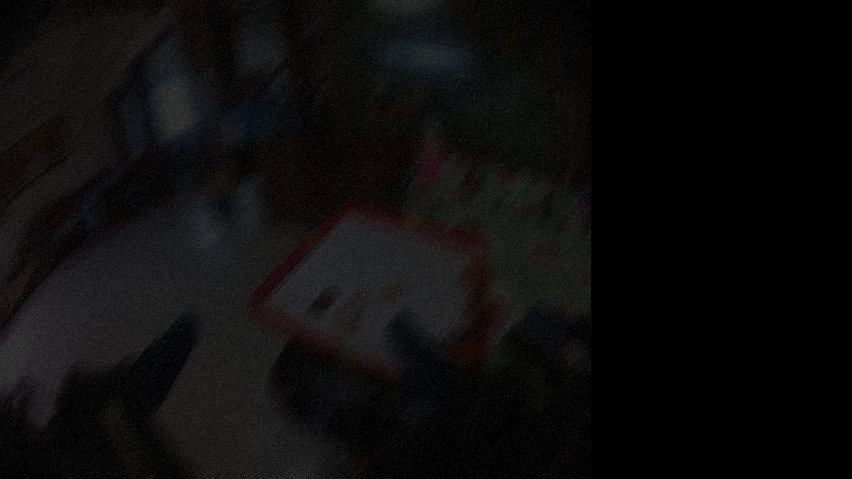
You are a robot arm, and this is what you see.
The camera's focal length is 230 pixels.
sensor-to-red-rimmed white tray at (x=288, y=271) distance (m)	0.29
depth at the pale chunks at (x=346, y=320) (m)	0.21
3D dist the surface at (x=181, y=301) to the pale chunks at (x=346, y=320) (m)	1.41
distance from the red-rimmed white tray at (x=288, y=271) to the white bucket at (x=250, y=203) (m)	1.70
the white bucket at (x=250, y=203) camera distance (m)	1.90
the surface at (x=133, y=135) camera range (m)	2.92
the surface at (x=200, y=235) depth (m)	2.05
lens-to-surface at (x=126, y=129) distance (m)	2.93
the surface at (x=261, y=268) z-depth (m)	1.53
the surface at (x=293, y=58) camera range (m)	1.16
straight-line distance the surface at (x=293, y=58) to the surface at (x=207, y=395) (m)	2.06
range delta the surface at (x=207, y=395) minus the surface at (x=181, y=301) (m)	-0.52
